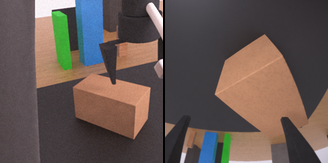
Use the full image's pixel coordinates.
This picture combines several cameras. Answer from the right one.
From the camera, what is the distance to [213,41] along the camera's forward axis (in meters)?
0.156

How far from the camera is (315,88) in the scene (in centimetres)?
22.4

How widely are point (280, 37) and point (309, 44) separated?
5.9 cm

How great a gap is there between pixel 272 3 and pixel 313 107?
29.2 cm

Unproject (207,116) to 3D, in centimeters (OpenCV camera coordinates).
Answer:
(-11.0, 10.0, 28.0)

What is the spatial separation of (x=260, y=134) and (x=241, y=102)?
1860 millimetres

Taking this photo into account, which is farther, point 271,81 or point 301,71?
point 301,71

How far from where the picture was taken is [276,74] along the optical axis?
0.314 feet

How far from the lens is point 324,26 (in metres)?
0.137

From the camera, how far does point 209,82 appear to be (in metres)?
0.206

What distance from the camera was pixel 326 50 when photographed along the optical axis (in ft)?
0.541

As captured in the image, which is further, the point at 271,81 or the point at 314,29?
the point at 314,29

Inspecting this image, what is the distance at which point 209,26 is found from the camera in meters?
0.140

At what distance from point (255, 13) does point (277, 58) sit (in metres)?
0.091

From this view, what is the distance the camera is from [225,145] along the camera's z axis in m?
1.491

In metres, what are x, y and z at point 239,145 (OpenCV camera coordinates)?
(-0.134, 1.397, 2.053)

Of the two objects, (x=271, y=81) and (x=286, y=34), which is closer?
(x=271, y=81)

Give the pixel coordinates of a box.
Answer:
[261,88]
